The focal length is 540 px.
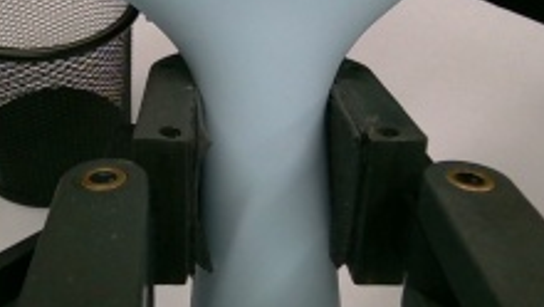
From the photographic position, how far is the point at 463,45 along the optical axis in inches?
16.60

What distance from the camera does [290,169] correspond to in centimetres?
9.8

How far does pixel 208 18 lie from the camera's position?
0.302 ft

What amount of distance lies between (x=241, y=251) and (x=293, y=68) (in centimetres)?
3.4

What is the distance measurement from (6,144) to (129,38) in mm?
72

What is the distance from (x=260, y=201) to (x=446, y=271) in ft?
0.117

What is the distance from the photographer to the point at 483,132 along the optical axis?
13.95 inches

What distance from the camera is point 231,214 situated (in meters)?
0.098

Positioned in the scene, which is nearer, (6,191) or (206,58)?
(206,58)

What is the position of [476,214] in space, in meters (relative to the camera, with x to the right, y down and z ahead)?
(0.025, 0.007, 0.071)

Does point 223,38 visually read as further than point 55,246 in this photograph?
Yes

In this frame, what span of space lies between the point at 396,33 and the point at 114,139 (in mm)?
255

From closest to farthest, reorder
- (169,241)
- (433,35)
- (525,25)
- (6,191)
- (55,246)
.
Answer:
(55,246) → (169,241) → (6,191) → (433,35) → (525,25)

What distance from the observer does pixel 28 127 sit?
0.214m

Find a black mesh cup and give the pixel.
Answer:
(30,68)

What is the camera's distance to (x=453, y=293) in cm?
7.6

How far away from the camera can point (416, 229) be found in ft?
0.273

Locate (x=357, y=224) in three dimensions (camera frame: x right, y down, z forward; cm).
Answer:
(1.4, 1.1, 9.0)
